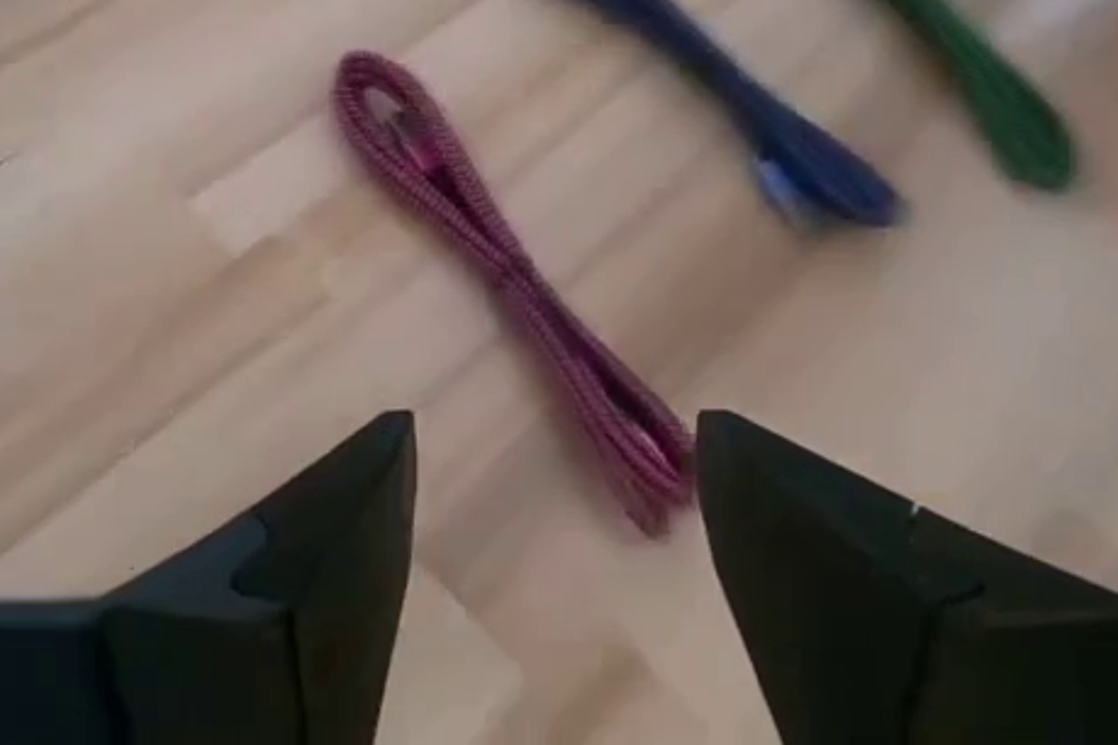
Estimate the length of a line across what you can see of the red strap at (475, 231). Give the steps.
Physical size ≈ 16.7 cm
Edge pixels: (346, 59), (682, 505)
Apparent size = √((682 - 346)² + (505 - 59)²) = 558 px
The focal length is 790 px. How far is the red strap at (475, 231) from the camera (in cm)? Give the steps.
Depth = focal length × physical size / apparent size = 790 × 16.7 / 558 = 23.6 cm
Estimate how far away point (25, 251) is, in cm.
21.2
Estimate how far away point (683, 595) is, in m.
0.224
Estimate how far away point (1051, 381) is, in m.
0.277
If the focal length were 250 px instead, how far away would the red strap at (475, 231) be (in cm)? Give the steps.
Depth = focal length × physical size / apparent size = 250 × 16.7 / 558 = 7.5 cm
